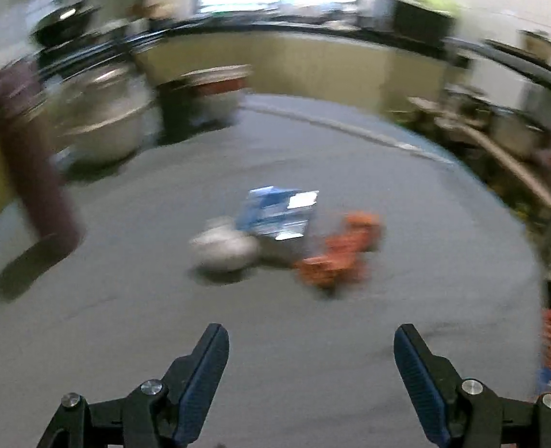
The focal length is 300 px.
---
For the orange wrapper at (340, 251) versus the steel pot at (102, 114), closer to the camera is the orange wrapper.
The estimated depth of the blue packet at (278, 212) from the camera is 290 mm.
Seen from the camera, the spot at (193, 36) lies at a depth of 1279 mm.
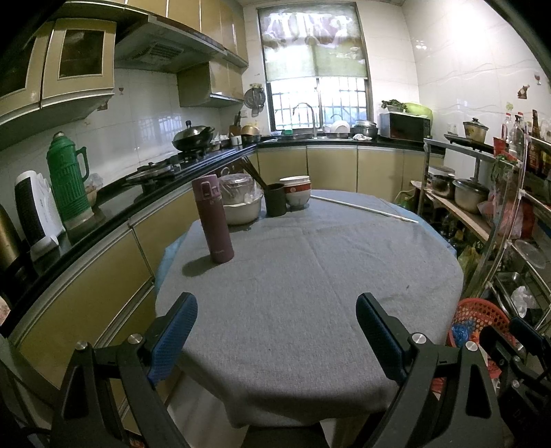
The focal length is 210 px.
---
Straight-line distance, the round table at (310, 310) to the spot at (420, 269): 297 mm.
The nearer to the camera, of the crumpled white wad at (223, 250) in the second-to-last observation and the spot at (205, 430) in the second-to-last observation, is the spot at (205, 430) in the second-to-last observation.
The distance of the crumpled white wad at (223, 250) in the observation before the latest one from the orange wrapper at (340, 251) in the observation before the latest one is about 109 mm.
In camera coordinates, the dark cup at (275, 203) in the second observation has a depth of 741 mm.
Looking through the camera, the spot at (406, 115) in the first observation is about 1505 mm away.
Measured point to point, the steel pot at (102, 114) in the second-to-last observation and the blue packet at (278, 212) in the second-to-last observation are 333 mm apart.
